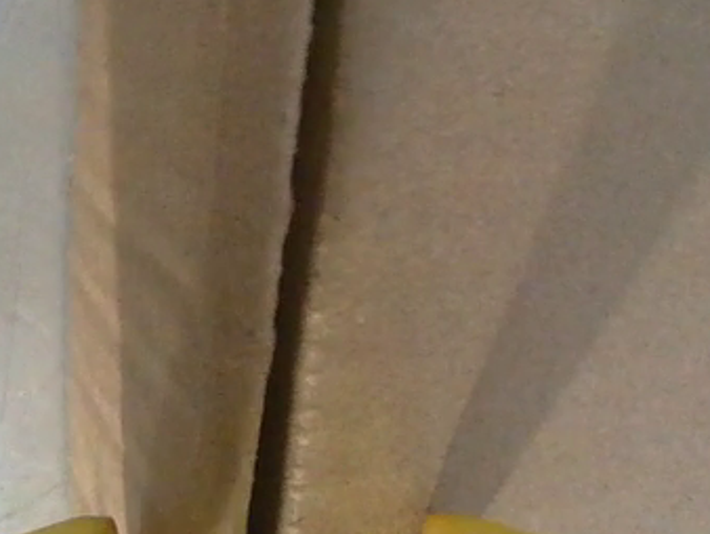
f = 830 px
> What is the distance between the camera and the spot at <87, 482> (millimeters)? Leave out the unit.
119
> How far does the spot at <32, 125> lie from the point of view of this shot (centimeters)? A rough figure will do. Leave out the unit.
10
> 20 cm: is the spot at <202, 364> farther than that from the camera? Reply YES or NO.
NO
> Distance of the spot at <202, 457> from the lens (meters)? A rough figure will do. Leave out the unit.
0.09
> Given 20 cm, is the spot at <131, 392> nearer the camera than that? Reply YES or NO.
YES
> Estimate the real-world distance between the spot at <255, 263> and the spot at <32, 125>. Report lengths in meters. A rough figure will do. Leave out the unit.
0.04
